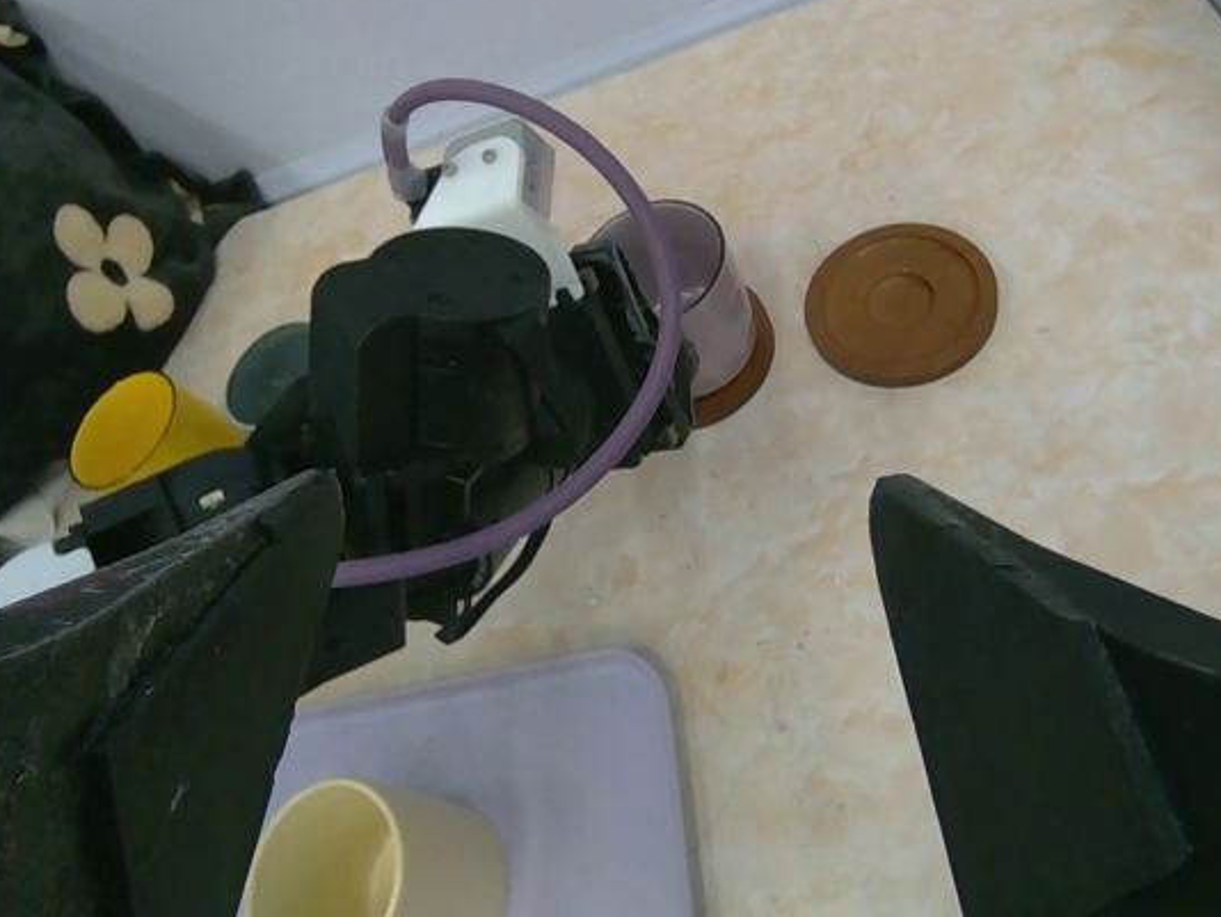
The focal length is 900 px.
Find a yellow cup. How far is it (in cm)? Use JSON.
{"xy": [149, 424], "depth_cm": 58.7}
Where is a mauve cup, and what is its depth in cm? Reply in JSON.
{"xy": [712, 293], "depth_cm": 46.9}
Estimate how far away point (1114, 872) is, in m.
0.079
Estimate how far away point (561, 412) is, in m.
0.327
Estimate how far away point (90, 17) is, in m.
0.696
